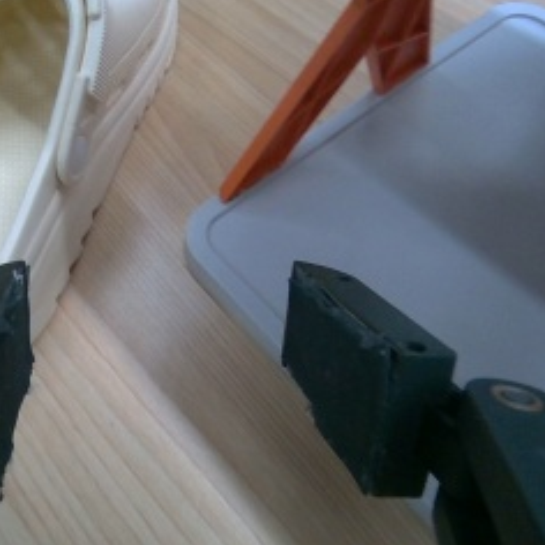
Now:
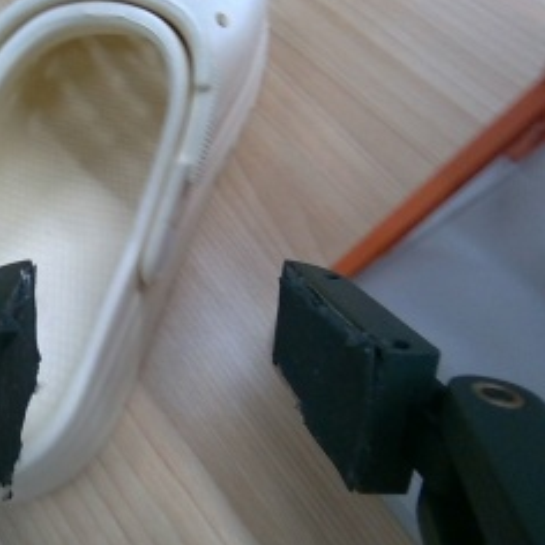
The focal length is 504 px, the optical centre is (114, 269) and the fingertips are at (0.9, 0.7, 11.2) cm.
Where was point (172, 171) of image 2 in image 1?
[74, 83]
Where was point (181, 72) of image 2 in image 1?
[76, 3]
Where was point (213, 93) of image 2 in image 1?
[102, 20]
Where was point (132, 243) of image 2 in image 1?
[47, 147]
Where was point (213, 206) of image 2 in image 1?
[134, 146]
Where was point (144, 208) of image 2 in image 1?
[54, 120]
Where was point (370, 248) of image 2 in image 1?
[253, 158]
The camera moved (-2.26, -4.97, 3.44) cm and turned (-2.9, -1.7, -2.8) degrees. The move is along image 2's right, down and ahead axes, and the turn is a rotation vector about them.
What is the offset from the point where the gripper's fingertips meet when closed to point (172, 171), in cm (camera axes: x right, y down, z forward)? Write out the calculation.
Match in image 1: (74, 83)
Lens distortion: small
Corrected for the turn = (74, 83) rotated by (2.9, 1.7, 2.8) degrees = (98, 52)
Disparity in y = 52 − 171 = -119 px
Pixels from centre = 52 − 269 = -217 px
Depth = (focal length × move down − pixels from centre × move ahead) / disparity = (504 × (-4.97) − (-217) × 3.44) / (-119) = (-2504.88 − (-746.48)) / (-119) = -1758.4 / (-119) = 14.8 cm
Right of the camera = (x − centre x) × depth / focal length = (172 − 114) × 14.8 / 504 = 1.7 cm
Down from the camera = (y − centre y) × depth / focal length = (171 − 269) × 14.8 / 504 = -2.9 cm
From the fingertips = (right, down, depth) − fingertips = (1.7, -2.9, 14.8) − (0.9, 0.7, 11.2) = (0.8, -3.6, 3.6) cm
Between the fingers? no
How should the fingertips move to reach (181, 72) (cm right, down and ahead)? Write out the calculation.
Match in image 1: (76, 3)
Lens distortion: small
Corrected for the turn = (76, 3) rotated by (2.9, 1.7, 2.8) degrees = (104, -31)
Disparity in y = -31 − 72 = -103 px
Pixels from centre = -31 − 269 = -300 px
Depth = (focal length × move down − pixels from centre × move ahead) / disparity = (504 × (-4.97) − (-300) × 3.44) / (-103) = (-2504.88 − (-1032)) / (-103) = -1472.88 / (-103) = 14.3 cm
Right of the camera = (x − centre x) × depth / focal length = (181 − 114) × 14.3 / 504 = 1.9 cm
Down from the camera = (y − centre y) × depth / focal length = (72 − 269) × 14.3 / 504 = -5.6 cm
From the fingertips = (right, down, depth) − fingertips = (1.9, -5.6, 14.3) − (0.9, 0.7, 11.2) = (1.0, -6.3, 3.1) cm
Between the fingers? no
